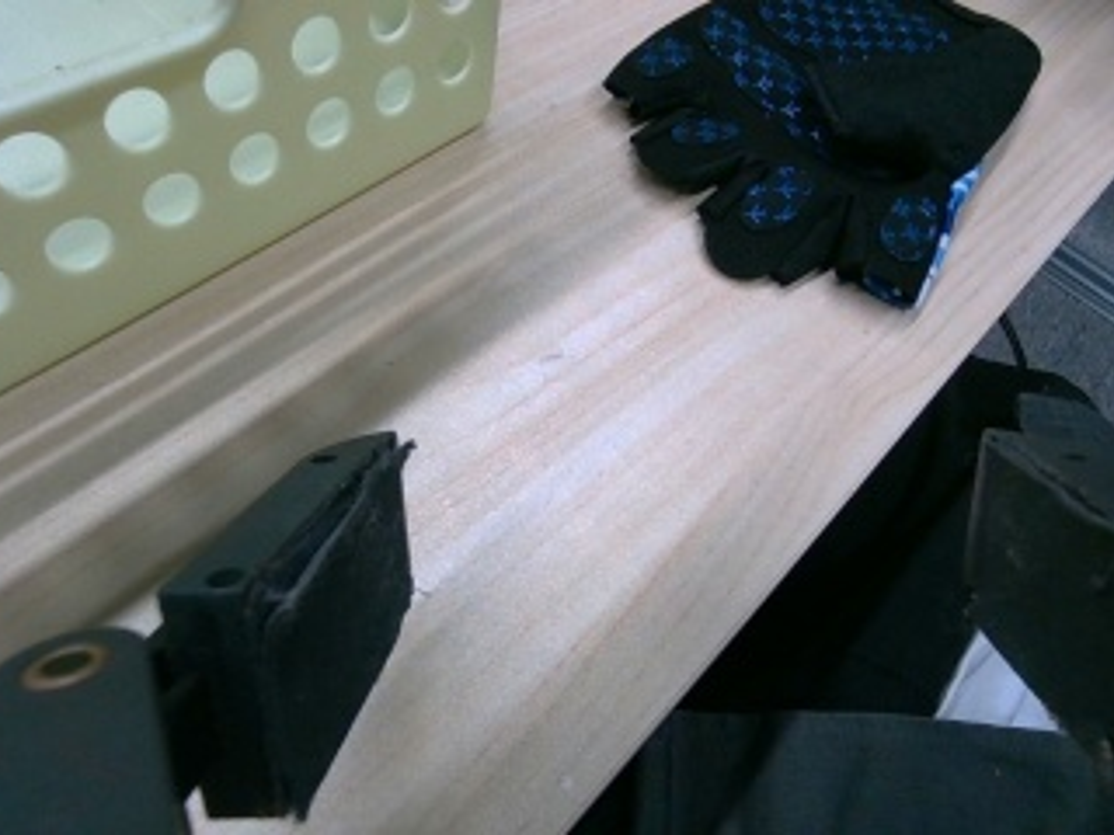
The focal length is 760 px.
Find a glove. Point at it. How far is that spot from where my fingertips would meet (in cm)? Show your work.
Where the fingertips would meet: at (694, 468), depth ≈ 11.4 cm
Glove: at (823, 106), depth ≈ 17.5 cm
Ahead = object depth - fingertip depth = 17.5 - 11.4 = 6.1 cm
Right of the fingertips ≈ 3.5 cm
Down from the fingertips ≈ -8.0 cm
Distance = √(ahead² + right² + down²) = √(6.1² + 3.5² + (-8.0)²) = 10.7 cm
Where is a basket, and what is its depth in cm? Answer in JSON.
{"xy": [130, 133], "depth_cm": 10.6}
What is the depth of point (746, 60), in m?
0.188
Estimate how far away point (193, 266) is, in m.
0.132
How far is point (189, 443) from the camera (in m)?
0.122
